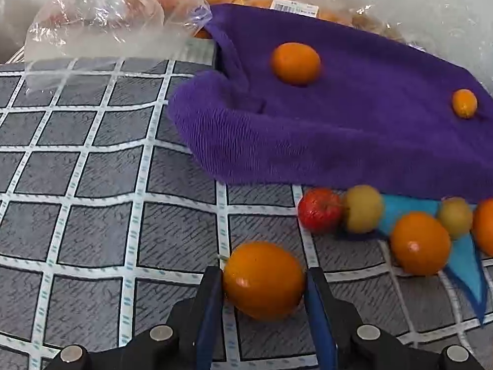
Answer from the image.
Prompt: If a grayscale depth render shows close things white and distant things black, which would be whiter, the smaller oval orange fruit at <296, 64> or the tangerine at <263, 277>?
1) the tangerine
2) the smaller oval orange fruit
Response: 1

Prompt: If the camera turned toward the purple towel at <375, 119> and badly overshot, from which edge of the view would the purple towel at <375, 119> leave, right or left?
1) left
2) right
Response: 1

